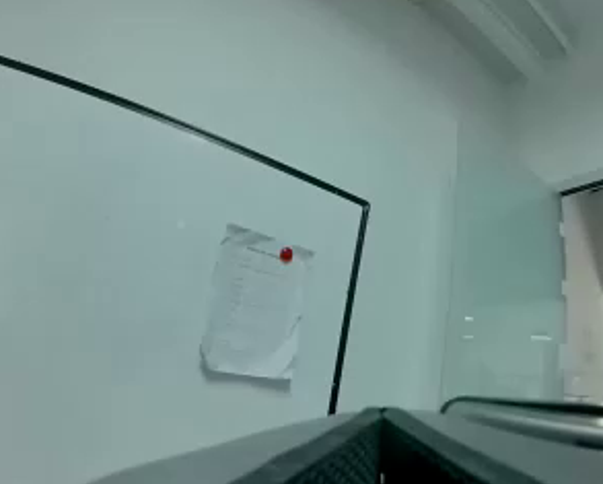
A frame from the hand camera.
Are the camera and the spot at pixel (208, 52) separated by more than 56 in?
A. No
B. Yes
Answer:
A
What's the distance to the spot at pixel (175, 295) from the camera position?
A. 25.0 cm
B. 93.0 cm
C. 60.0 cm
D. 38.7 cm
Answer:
C
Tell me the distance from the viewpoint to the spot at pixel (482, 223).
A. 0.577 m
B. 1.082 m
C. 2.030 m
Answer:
B
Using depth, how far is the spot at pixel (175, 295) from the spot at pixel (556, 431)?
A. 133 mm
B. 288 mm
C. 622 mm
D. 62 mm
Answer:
C
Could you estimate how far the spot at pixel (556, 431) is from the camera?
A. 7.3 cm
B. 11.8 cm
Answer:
A
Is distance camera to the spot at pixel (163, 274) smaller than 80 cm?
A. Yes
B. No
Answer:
A
